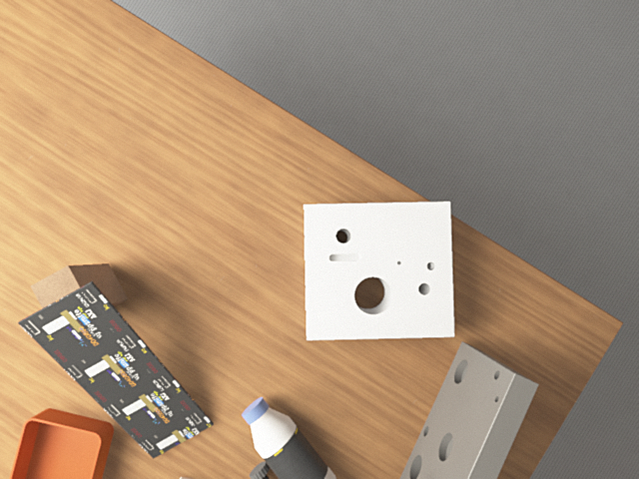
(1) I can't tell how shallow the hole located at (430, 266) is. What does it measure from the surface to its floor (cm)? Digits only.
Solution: 1.6
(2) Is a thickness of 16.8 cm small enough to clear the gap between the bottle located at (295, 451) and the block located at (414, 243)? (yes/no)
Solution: No.
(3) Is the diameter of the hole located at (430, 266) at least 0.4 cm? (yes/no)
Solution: Yes.
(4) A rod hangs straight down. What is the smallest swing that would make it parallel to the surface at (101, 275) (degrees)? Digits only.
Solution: 0
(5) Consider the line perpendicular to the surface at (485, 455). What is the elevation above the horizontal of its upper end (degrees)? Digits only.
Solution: 89
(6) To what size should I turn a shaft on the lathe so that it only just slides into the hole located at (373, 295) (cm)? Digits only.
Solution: 4.3
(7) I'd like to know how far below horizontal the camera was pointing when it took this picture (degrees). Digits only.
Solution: 88
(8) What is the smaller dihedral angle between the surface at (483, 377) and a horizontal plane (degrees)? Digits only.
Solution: 90
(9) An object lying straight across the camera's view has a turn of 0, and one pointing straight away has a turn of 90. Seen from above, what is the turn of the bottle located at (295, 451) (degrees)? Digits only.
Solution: 52
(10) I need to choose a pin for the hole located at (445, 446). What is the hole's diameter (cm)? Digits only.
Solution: 2.9
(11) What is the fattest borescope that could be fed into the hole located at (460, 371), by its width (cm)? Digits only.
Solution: 2.9
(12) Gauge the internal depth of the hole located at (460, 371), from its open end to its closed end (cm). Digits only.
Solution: 0.9
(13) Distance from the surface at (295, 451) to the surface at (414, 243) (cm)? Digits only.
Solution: 26.7
